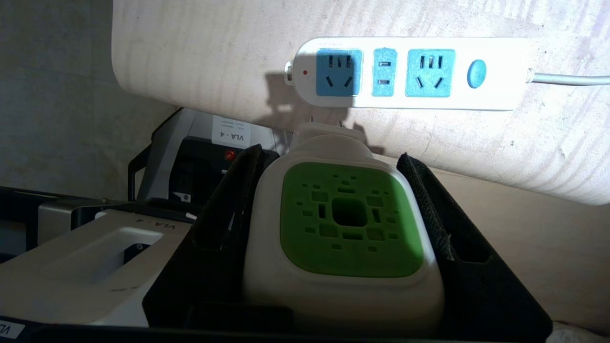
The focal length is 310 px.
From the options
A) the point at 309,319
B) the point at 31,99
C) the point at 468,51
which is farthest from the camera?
the point at 31,99

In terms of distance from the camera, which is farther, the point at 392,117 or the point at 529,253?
the point at 529,253

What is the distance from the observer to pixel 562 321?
113.0 cm

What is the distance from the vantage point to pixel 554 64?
23.5cm

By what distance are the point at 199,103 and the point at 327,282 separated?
0.240 metres

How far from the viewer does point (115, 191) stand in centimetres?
110.4

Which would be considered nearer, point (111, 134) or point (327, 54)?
point (327, 54)

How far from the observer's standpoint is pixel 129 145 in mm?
1046

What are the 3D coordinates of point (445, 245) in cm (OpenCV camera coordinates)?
(3.9, 2.1, 8.6)

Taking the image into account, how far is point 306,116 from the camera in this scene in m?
0.261

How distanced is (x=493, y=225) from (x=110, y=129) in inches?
53.14

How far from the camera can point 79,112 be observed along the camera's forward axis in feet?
3.370

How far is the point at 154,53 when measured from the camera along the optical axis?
0.831 ft

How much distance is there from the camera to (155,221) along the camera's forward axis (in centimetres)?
45.7

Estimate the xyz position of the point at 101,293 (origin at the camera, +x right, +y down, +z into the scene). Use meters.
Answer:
(-0.188, 0.112, 0.279)

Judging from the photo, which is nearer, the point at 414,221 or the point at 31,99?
the point at 414,221

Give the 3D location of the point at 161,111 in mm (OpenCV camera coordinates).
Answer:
(-478, -197, 1009)

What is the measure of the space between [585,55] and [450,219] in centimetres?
24.0

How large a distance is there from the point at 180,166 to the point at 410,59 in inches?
29.04

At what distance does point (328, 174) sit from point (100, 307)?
0.275m

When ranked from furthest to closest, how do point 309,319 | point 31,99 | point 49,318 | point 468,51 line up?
1. point 31,99
2. point 49,318
3. point 468,51
4. point 309,319

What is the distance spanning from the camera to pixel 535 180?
272 millimetres

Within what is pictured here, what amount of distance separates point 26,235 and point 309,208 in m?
0.571
